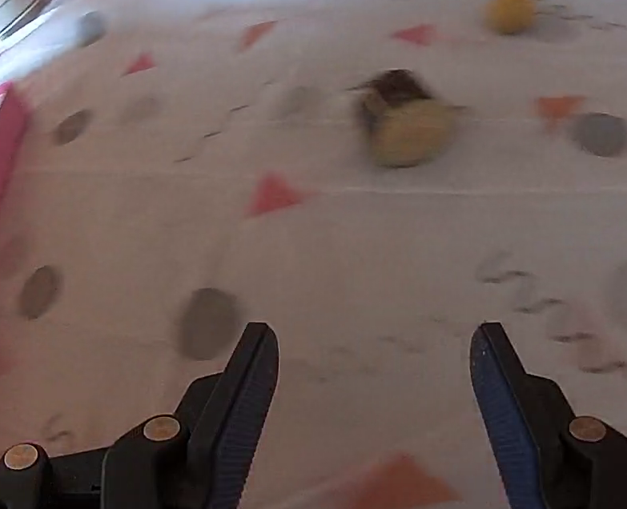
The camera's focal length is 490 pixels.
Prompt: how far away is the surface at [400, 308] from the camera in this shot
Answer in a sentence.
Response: The camera is separated from the surface at [400, 308] by 176 mm.

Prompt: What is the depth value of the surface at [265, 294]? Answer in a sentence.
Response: Relative to the camera, the surface at [265, 294] sits at a depth of 192 mm.

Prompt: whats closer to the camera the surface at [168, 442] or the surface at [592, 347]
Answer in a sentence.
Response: The surface at [168, 442] and the surface at [592, 347] differ in depth, and the closer of them is the surface at [168, 442].

